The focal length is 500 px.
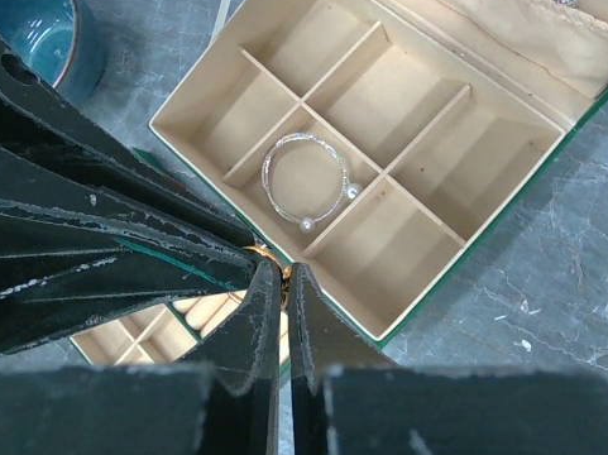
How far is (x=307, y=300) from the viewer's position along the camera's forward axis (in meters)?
0.111

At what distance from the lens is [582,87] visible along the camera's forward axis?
274 mm

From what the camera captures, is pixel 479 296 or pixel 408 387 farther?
pixel 479 296

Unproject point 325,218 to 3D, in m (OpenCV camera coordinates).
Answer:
(0.016, -0.007, 0.370)

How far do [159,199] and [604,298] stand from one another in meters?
0.304

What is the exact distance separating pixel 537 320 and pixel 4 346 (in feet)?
1.021

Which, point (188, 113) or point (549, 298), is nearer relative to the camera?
point (549, 298)

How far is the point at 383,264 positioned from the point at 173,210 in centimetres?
24.1

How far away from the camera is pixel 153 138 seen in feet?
1.399

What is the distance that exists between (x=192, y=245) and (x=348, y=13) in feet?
1.004

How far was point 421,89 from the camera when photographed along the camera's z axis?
358 mm

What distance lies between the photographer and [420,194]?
354 mm

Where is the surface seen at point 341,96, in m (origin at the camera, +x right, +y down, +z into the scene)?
(0.029, -0.100, 0.375)

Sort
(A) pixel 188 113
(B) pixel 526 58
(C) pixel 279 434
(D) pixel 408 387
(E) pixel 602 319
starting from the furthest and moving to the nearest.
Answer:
(A) pixel 188 113 > (E) pixel 602 319 > (B) pixel 526 58 > (C) pixel 279 434 > (D) pixel 408 387

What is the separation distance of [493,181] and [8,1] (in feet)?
1.436

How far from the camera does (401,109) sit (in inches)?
14.23

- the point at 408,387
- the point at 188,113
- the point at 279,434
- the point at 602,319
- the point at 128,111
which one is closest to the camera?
the point at 408,387

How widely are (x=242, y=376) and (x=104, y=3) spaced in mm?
482

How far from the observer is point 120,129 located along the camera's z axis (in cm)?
43.7

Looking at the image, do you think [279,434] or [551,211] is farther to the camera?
[551,211]

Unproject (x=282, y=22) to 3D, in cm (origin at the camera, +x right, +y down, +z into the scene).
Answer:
(-1.7, -16.3, 38.4)

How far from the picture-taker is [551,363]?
32.9 centimetres

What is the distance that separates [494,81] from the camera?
290 mm
